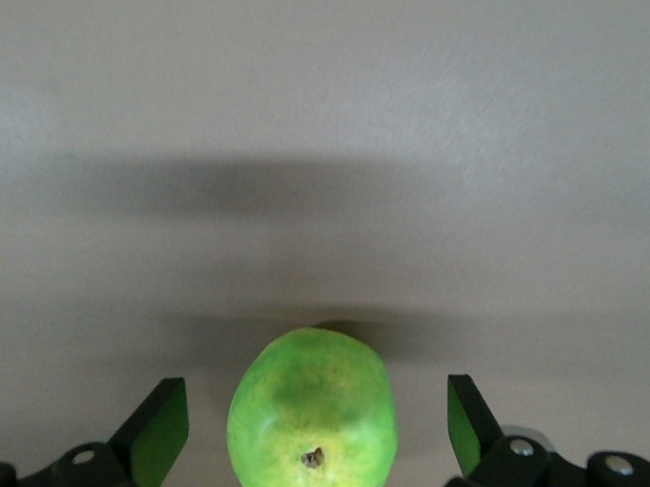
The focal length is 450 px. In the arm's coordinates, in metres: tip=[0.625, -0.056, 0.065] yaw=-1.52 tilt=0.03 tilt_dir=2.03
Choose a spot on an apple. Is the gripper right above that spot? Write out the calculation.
Apple: at (312, 422)
Where the gripper would land: (322, 356)
Offset right in the image ≈ -0.003 m
Offset up in the image ≈ -0.017 m
Image right, in the arm's axes = (cos(yaw), sin(yaw)) = (cos(-1.52), sin(-1.52)) = (0.051, -0.999)
Image up, in the arm's axes = (-sin(yaw), cos(yaw)) = (0.999, 0.051)
Move = offset right × image right + offset up × image up = -0.003 × (0.051, -0.999) + (-0.017) × (0.999, 0.051) = (-0.017, 0.002) m
New position = tip + move = (0.625, -0.056) + (-0.017, 0.002) = (0.608, -0.054) m
Distance to move = √((-0.017)² + 0.002²) = 0.017 m
Lined up (within 0.02 m)? 0.017 < 0.02, so yes
